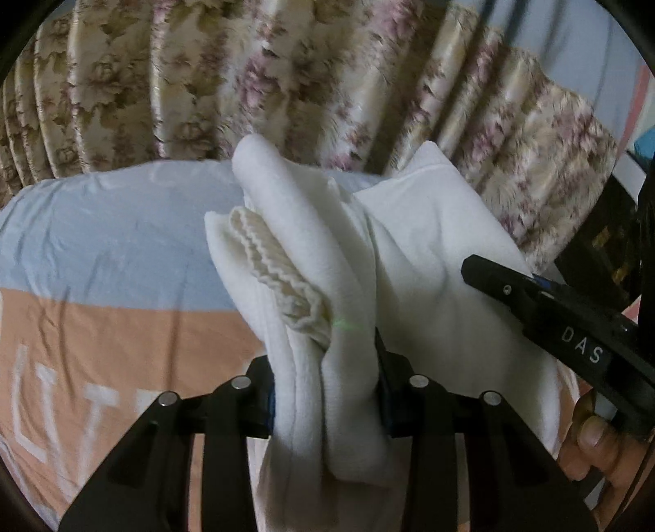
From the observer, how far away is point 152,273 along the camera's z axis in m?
0.200

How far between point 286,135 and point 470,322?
528mm

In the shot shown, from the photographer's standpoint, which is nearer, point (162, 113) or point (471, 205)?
point (471, 205)

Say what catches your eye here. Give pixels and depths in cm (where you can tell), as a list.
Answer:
- scalloped hem [274,270]: 8.4 cm
- bedspread [102,254]
- white garment [430,266]: 13.4 cm

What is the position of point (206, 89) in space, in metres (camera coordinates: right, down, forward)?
(-0.272, -0.399, 0.407)

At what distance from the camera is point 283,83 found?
1.206ft

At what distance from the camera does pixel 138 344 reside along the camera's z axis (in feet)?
0.516

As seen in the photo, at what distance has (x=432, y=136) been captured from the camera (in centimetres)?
51.3

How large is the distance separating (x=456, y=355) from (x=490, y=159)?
24.13 inches

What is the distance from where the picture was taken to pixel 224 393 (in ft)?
0.220

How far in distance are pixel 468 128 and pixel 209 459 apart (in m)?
0.730

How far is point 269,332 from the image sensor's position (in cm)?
8.5

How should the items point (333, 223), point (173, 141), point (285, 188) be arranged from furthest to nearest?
point (173, 141) > point (333, 223) > point (285, 188)

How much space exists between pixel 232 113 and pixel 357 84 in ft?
0.914

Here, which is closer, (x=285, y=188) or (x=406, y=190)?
(x=285, y=188)

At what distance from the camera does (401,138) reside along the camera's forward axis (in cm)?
51.0

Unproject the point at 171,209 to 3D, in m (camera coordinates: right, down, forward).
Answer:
(-0.188, -0.071, 0.255)

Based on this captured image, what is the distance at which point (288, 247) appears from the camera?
3.41 inches
